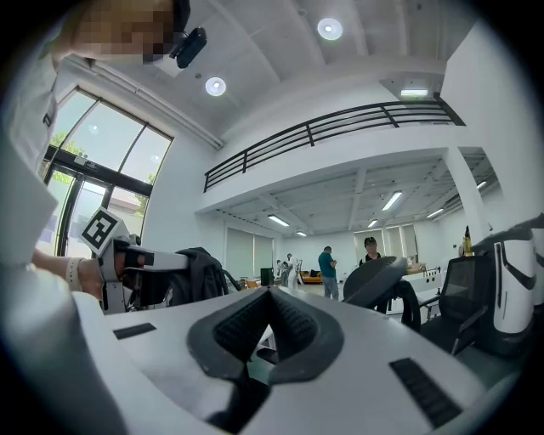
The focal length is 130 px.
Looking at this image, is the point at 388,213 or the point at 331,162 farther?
the point at 388,213

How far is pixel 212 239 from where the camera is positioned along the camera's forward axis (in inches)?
140.29

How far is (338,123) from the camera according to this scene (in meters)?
1.824

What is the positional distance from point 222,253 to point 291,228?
3.335 meters

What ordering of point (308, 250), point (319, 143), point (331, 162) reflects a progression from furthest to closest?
point (308, 250)
point (319, 143)
point (331, 162)

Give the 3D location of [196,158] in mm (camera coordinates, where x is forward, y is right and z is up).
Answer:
(3329, -2263, 1945)

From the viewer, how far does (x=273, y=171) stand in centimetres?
203.0

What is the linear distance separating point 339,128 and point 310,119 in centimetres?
67.3

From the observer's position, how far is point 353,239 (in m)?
5.338

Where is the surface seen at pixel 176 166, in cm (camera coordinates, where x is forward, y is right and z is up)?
(281.8, -255.0, 151.9)

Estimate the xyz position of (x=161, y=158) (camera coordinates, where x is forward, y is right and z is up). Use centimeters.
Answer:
(259.2, -291.8, 171.3)

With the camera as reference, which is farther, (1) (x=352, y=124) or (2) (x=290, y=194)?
(2) (x=290, y=194)

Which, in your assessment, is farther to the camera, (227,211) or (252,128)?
(227,211)

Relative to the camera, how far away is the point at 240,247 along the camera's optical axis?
14.844 feet

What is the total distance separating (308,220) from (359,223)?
2.311 m

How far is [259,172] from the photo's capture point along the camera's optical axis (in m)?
2.181

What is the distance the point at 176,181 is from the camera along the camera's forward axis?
2.818 m

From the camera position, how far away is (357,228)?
5.215 meters

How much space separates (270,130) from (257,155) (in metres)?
0.790

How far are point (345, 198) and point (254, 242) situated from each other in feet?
12.235

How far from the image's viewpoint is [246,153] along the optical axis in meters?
2.759

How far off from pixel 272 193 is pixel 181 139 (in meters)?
3.190

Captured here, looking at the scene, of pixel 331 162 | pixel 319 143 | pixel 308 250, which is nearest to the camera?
pixel 331 162
